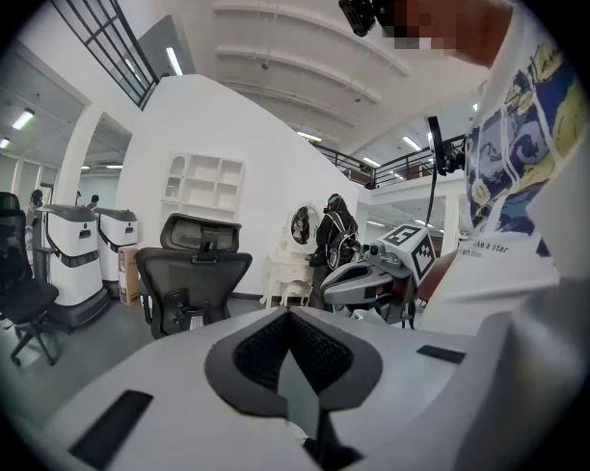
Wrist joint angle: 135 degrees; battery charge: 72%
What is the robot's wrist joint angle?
The wrist joint angle is 135 degrees.
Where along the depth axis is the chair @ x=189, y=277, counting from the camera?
Around 57cm
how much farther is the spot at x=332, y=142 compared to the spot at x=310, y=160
Around 315cm
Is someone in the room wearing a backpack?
Yes, someone is.
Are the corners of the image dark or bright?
Dark
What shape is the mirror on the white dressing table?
The mirror is oval.
